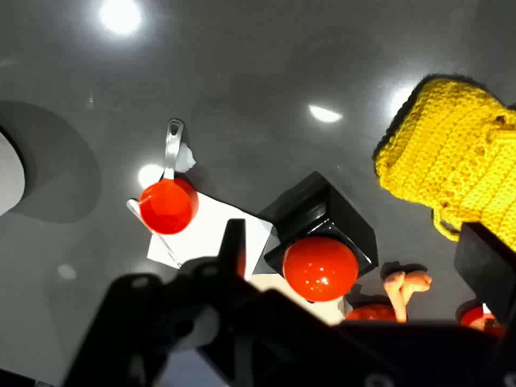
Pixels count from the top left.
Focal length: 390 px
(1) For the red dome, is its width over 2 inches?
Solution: Yes
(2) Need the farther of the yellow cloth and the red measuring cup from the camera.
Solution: red measuring cup
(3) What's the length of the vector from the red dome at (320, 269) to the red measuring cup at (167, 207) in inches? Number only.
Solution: 8.8
